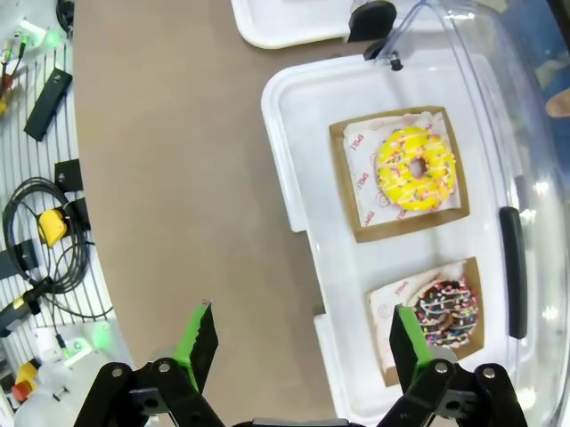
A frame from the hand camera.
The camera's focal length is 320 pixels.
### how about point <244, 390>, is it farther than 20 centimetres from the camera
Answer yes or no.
Yes

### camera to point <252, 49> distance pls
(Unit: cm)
35.8 centimetres from the camera.

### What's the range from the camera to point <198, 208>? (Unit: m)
Its depth is about 0.369 metres.

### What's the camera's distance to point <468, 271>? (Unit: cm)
Maybe 34.9 centimetres.

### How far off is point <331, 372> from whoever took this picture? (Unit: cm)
I'd estimate 35.6 centimetres.

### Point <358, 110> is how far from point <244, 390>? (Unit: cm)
37.6 centimetres

